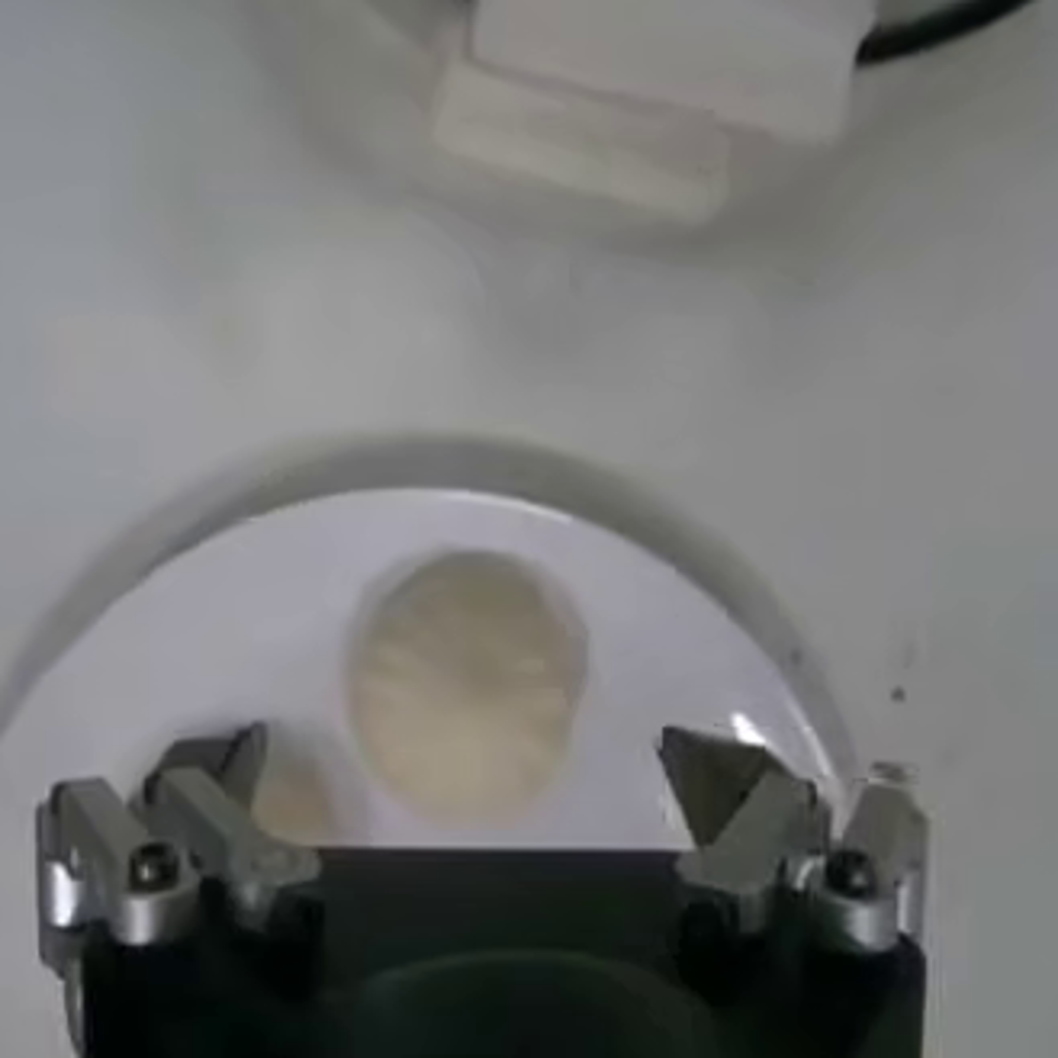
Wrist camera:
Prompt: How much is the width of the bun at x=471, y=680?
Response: Around 8.3 centimeters across.

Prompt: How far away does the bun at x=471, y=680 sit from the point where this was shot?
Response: That's 37.4 centimeters.

